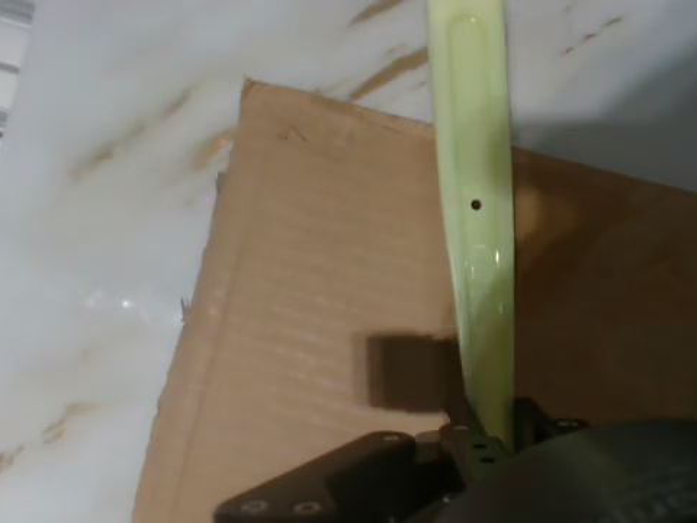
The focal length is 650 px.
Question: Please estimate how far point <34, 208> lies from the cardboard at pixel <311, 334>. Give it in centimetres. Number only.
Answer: 13.0

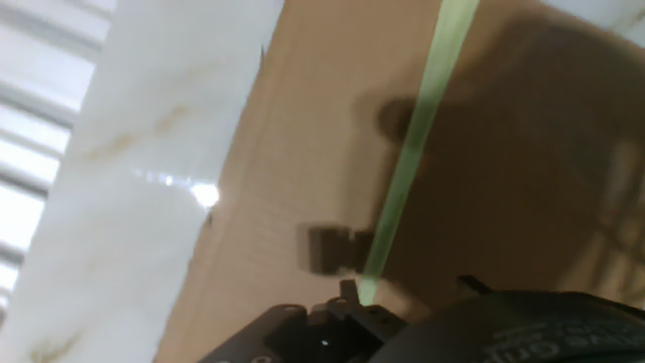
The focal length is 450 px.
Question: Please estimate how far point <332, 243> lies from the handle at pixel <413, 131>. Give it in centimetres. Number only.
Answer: 9.0

